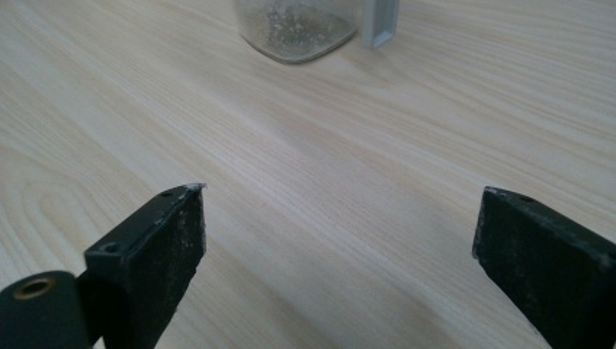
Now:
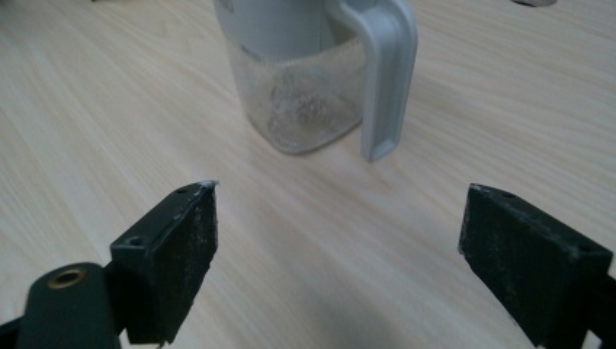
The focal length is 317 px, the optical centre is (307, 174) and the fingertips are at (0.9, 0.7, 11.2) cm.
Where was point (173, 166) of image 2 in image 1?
[178, 83]
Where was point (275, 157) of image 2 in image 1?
[277, 68]
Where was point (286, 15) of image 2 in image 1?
out of view
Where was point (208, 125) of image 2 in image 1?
[207, 49]
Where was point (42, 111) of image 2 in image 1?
[33, 50]
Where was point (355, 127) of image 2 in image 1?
[351, 39]
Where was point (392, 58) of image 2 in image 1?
out of view
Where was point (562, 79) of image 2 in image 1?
out of view
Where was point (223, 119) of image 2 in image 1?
[220, 44]
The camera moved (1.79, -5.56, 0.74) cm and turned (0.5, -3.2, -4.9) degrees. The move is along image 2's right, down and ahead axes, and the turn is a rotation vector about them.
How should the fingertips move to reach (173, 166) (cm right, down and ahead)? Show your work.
Same point in image 1: (178, 83)
Lens distortion: small
With the camera's turn undone = (178, 83) rotated by (-0.5, 3.2, 4.9) degrees = (206, 78)
Disparity in y = 78 - 166 = -88 px
Pixels from centre = 78 - 174 = -96 px
Depth = (focal length * move down - pixels from centre * move ahead) / disparity = (317 * (-5.56) - (-96) * 0.74) / (-88) = (-1762.52 - (-71.04)) / (-88) = -1691.48 / (-88) = 19.2 cm
Right of the camera = (x - centre x) * depth / focal length = (173 - 307) * 19.2 / 317 = -8.1 cm
Down from the camera = (y - centre y) * depth / focal length = (166 - 174) * 19.2 / 317 = -0.5 cm
From the fingertips = (right, down, depth) - fingertips = (-8.1, -0.5, 19.2) - (0.9, 0.7, 11.2) = (-9.0, -1.2, 8.0) cm
Between the fingers? no
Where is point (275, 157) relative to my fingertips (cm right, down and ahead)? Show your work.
Same point in image 1: (277, 68)
Lens distortion: small
With the camera's turn undone = (277, 68) rotated by (-0.5, 3.2, 4.9) degrees = (304, 70)
Disparity in y = 70 - 157 = -87 px
Pixels from centre = 70 - 174 = -104 px
Depth = (focal length * move down - pixels from centre * move ahead) / disparity = (317 * (-5.56) - (-104) * 0.74) / (-87) = (-1762.52 - (-76.96)) / (-87) = -1685.56 / (-87) = 19.4 cm
Right of the camera = (x - centre x) * depth / focal length = (275 - 307) * 19.4 / 317 = -2.0 cm
Down from the camera = (y - centre y) * depth / focal length = (157 - 174) * 19.4 / 317 = -1.0 cm
From the fingertips = (right, down, depth) - fingertips = (-2.0, -1.0, 19.4) - (0.9, 0.7, 11.2) = (-2.9, -1.7, 8.2) cm
Between the fingers? no
